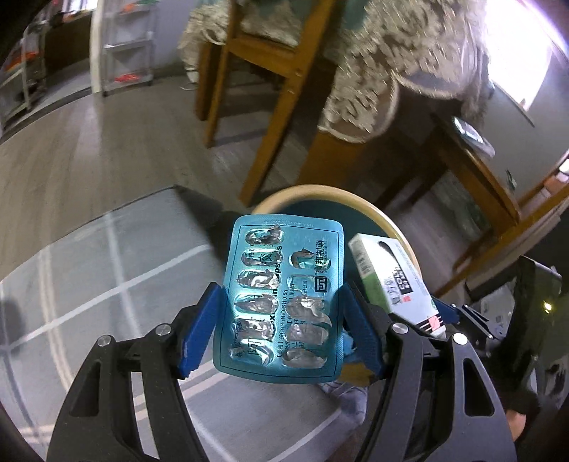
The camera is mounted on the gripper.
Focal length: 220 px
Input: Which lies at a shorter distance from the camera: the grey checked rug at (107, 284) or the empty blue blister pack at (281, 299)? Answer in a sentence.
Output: The empty blue blister pack sits closer.
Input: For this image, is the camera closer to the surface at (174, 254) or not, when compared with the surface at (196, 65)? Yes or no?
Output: yes
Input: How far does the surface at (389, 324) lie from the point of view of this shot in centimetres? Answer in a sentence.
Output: The depth is 7.7 cm.
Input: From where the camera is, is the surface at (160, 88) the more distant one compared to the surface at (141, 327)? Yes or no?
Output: yes
